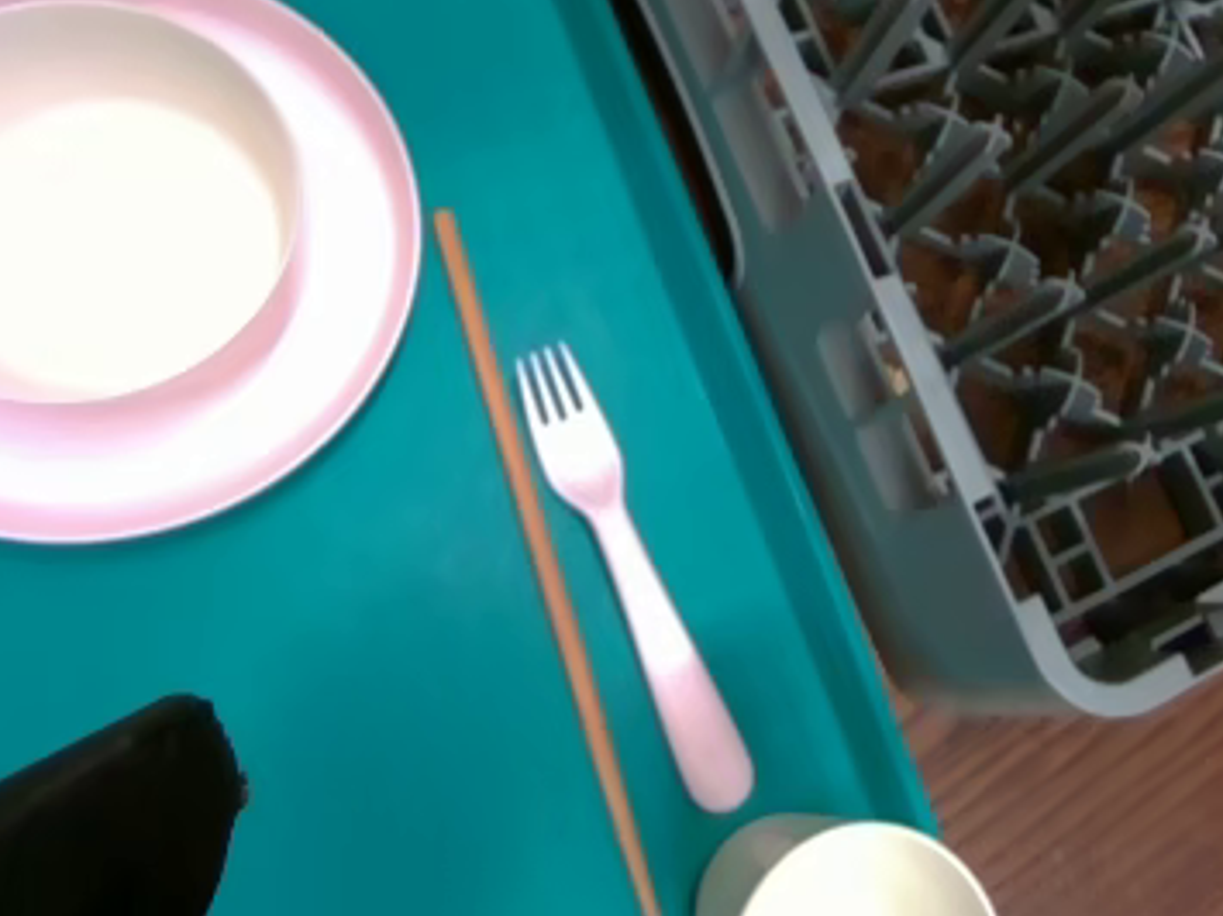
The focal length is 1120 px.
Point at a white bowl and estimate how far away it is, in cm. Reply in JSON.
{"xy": [63, 170], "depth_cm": 34.9}
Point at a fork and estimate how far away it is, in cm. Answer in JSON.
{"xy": [577, 449], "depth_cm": 36.8}
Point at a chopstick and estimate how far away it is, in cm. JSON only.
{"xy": [446, 222], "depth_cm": 37.7}
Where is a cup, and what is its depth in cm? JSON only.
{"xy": [838, 897], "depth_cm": 28.4}
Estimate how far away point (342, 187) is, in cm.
36.4
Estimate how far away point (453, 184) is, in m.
0.385
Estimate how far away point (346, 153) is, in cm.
36.4
